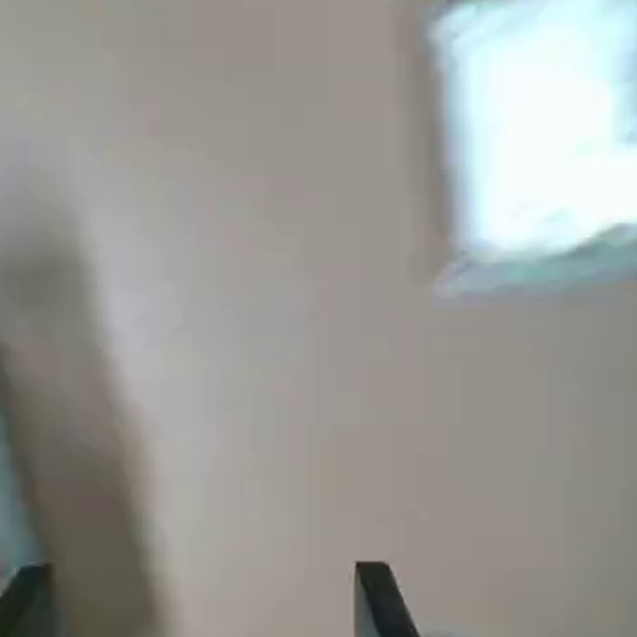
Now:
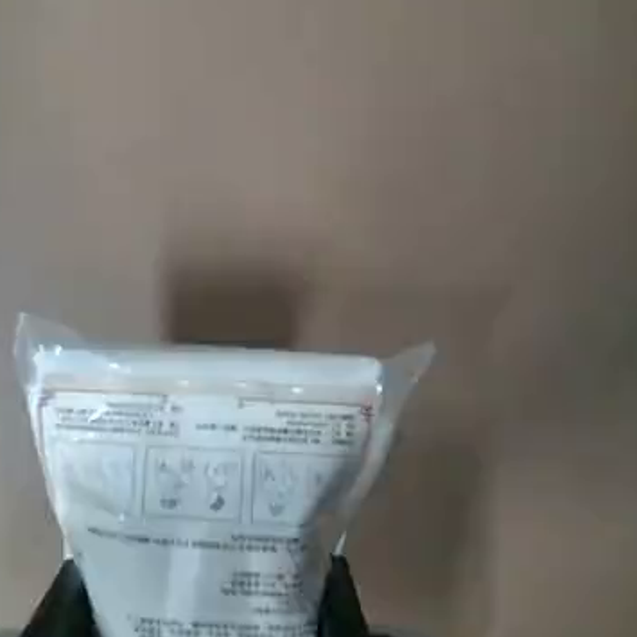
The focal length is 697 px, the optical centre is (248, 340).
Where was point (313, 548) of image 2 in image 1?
moved
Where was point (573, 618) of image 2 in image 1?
out of view
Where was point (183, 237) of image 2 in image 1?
[398, 57]
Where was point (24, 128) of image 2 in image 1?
[288, 5]
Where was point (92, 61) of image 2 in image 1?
out of view
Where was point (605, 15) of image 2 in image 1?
out of view
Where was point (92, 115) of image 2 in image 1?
out of view
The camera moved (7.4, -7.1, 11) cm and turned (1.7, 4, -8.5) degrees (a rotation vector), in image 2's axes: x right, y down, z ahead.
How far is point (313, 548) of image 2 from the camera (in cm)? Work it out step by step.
In image 1: it moved, so can't triangulate
Estimated depth ≈ 12.5 cm
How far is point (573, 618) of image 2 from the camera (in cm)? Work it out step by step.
In image 1: out of view, so can't triangulate
Estimated depth ≈ 19.1 cm
